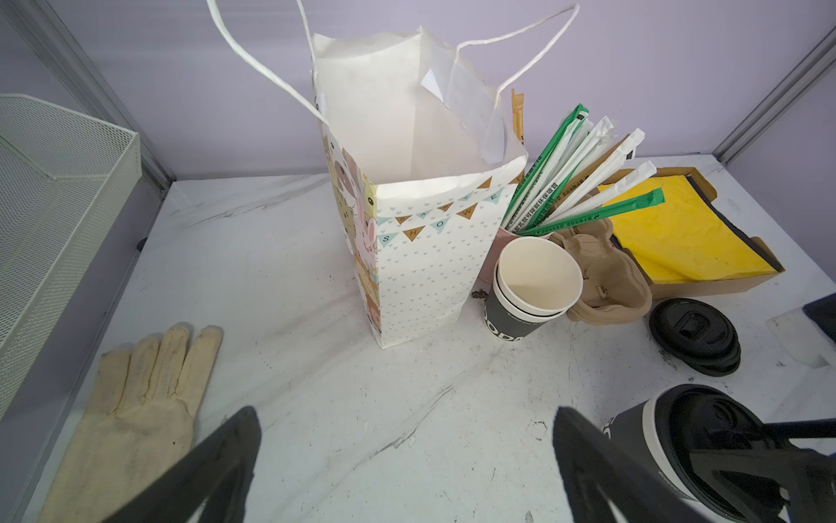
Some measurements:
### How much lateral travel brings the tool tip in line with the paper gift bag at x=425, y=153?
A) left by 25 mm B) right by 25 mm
B) right by 25 mm

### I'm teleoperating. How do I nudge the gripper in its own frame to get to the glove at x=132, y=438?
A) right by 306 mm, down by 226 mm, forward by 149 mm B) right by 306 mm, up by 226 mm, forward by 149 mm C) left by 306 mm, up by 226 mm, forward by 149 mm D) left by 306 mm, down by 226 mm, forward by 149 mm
D) left by 306 mm, down by 226 mm, forward by 149 mm

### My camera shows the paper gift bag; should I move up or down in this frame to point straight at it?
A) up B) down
A) up

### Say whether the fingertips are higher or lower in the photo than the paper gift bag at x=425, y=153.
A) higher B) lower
B) lower

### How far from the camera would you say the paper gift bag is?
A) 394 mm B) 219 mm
A) 394 mm

